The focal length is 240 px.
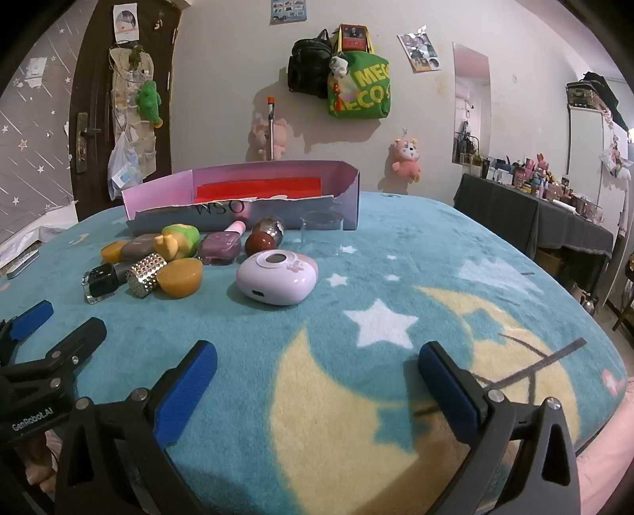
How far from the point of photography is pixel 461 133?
3.654 ft

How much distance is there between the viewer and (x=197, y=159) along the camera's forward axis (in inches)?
48.17

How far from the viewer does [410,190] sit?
51.91 inches

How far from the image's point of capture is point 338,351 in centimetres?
11.7

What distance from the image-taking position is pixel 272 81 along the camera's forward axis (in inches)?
39.55

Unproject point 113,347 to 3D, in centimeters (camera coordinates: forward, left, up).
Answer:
(10.4, 12.4, -4.4)

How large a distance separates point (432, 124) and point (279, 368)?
1.53 metres

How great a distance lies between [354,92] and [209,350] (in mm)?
1240

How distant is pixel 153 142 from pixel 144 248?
4.045 feet

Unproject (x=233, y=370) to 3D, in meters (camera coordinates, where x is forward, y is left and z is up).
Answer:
(0.104, 0.040, -0.045)

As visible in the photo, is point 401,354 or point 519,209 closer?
point 401,354

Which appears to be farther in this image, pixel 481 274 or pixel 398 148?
pixel 398 148

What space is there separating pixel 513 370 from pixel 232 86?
61.46 inches

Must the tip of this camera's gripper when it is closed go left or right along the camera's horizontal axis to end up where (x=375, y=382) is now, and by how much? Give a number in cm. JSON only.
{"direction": "right", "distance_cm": 2.5}

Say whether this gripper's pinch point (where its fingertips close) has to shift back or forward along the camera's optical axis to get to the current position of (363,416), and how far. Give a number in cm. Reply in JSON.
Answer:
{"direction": "back", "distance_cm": 4.5}

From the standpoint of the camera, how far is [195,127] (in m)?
1.12

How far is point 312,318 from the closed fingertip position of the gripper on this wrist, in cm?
1.6

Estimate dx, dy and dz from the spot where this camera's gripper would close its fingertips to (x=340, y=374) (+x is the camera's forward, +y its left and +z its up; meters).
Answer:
(-0.025, -0.010, -0.009)

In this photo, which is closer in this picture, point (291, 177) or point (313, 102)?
point (291, 177)

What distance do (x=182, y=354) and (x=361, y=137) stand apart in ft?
4.50

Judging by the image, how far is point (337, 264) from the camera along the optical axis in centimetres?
20.0

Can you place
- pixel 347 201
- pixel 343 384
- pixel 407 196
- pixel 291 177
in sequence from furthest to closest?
pixel 407 196 → pixel 291 177 → pixel 347 201 → pixel 343 384

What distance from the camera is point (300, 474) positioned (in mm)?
63

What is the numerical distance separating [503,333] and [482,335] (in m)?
0.02

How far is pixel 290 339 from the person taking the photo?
12.4 cm

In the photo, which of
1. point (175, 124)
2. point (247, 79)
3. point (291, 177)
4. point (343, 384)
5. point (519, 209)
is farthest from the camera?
point (175, 124)

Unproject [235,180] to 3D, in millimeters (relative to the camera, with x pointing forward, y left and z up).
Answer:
(437, 163, 188)
